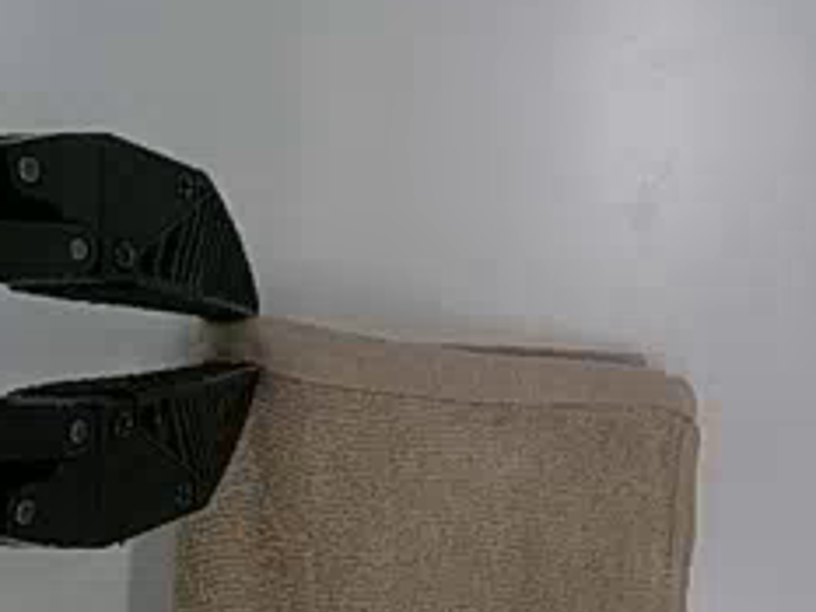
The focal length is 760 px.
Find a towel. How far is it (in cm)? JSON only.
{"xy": [453, 568], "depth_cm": 23.5}
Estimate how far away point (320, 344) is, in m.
0.220
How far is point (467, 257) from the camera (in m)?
0.254
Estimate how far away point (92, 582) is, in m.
0.200
